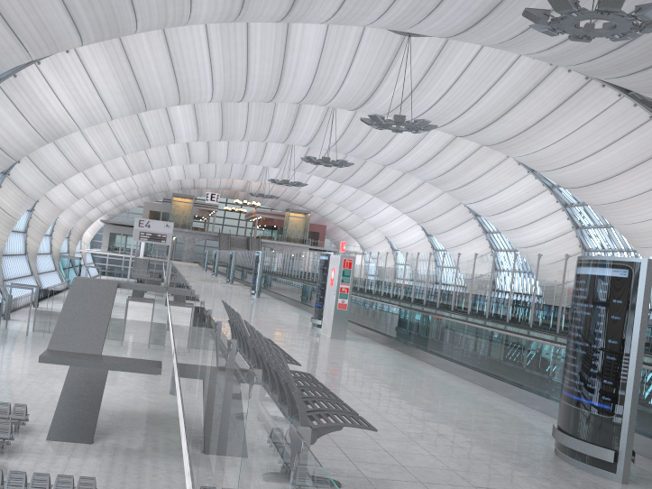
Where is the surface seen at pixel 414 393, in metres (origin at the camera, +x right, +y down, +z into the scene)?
(1.14, 1.94, 10.47)

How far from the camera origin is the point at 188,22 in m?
31.8

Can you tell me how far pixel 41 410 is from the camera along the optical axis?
28.8 metres

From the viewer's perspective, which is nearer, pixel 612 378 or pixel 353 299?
pixel 612 378

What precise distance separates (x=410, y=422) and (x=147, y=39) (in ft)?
120

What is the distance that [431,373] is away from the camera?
13.2 m

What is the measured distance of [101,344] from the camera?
2551 cm

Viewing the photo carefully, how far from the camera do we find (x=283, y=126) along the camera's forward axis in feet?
212

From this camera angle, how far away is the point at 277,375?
6.11m

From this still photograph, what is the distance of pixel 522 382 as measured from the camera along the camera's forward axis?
11139 mm

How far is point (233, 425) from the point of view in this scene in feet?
10.8

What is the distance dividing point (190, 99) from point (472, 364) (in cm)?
3843

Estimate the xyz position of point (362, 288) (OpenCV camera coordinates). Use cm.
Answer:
(120, 143, 2623)

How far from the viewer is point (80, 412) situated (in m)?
26.6

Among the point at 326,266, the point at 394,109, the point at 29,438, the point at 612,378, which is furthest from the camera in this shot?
the point at 394,109

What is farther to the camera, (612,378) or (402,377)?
(402,377)

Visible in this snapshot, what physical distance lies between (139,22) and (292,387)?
2693 centimetres

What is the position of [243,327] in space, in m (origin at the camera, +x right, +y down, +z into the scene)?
(-0.88, 0.88, 8.39)

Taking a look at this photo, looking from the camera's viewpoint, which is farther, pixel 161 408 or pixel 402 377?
pixel 161 408

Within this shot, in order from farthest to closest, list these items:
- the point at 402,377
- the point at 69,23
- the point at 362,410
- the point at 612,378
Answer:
the point at 69,23
the point at 402,377
the point at 362,410
the point at 612,378

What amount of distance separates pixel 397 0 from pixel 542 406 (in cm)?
2315

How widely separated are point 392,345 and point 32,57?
2034cm

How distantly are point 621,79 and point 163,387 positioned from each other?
81.9 feet
